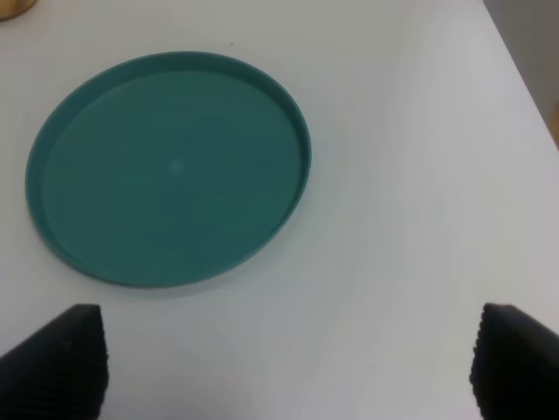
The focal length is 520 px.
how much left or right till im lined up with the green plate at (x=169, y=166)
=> left: 0.093m
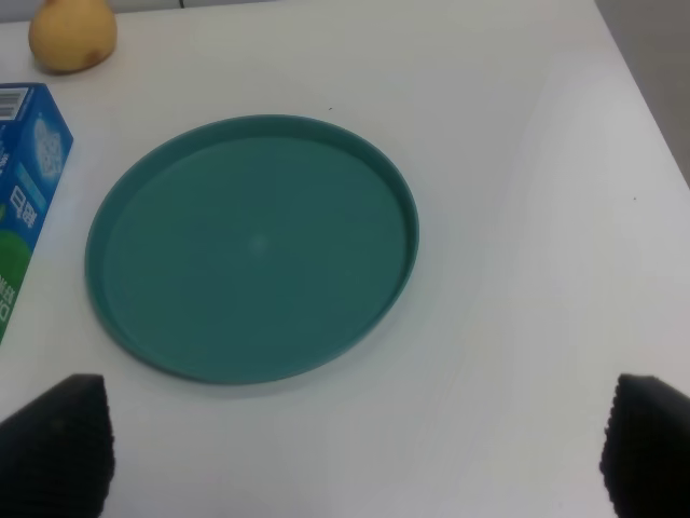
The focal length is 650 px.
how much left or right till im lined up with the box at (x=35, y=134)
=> left: 0.225m
